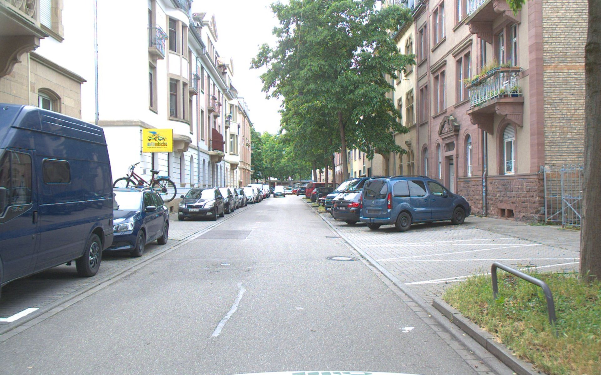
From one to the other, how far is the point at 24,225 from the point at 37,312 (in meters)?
1.04

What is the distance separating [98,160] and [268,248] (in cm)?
570

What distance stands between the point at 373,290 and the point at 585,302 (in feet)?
10.1

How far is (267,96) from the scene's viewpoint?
33.0m

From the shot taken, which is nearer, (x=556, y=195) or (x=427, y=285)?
(x=427, y=285)

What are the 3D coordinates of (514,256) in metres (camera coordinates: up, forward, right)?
(-1.46, 10.73, 4.43)

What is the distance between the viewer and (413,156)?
34.9 metres

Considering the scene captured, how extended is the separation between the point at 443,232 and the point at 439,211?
1.79 meters

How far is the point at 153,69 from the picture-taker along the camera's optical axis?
25411mm

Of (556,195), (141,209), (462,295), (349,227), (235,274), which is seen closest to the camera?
(462,295)

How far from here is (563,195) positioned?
15674 millimetres

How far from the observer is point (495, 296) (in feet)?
19.1

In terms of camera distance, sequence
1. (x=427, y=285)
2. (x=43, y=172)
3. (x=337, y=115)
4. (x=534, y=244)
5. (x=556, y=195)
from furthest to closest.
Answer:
(x=337, y=115), (x=556, y=195), (x=534, y=244), (x=427, y=285), (x=43, y=172)

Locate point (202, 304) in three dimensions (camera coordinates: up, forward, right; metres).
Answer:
(-1.55, 6.84, -1.39)

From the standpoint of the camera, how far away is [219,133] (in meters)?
49.8

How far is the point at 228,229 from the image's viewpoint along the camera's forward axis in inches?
760

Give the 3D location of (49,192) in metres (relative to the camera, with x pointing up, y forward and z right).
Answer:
(-0.10, 6.95, -3.52)

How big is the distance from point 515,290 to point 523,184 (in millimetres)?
12892

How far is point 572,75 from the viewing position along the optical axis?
17.2 meters

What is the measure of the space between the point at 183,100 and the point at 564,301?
1042 inches

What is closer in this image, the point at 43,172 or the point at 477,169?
the point at 43,172

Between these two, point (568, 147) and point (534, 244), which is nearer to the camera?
point (534, 244)

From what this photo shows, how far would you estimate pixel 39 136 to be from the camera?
6.85 meters
